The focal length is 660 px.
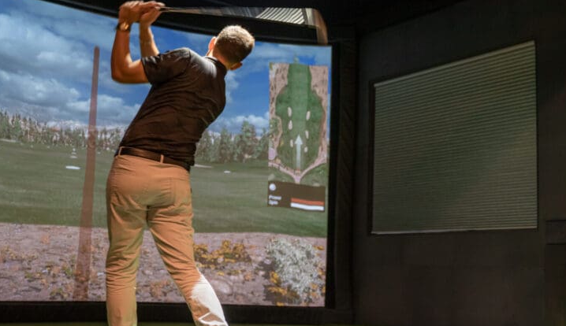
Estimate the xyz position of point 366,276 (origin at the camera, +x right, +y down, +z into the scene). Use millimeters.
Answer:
(792, 1085, 6234)

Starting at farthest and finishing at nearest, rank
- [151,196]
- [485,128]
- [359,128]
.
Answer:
[359,128]
[485,128]
[151,196]

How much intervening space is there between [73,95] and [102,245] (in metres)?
1.41

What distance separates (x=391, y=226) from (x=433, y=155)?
787 mm

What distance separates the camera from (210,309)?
246cm

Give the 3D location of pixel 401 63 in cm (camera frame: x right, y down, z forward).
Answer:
(112, -94, 621)

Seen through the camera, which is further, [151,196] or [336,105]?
[336,105]

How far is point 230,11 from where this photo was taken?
2.88m

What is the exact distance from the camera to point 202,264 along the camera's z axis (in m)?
6.23

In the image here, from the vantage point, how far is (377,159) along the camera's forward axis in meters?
6.35

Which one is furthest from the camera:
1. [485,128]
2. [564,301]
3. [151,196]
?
[485,128]

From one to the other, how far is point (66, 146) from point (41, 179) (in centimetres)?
39

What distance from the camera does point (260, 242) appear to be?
6402 mm

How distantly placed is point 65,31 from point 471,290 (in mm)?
4259

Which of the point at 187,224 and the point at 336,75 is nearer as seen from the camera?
the point at 187,224

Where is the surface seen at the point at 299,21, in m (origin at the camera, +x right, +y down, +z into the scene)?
(0.07, -0.66, 3.06)

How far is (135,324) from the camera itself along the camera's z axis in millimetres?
2691

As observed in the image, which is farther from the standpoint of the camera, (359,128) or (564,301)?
(359,128)

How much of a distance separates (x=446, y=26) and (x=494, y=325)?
2604mm

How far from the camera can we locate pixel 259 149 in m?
6.63

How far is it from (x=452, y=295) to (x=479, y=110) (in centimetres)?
156

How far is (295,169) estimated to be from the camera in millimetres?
6608

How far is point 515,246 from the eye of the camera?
5.07 metres
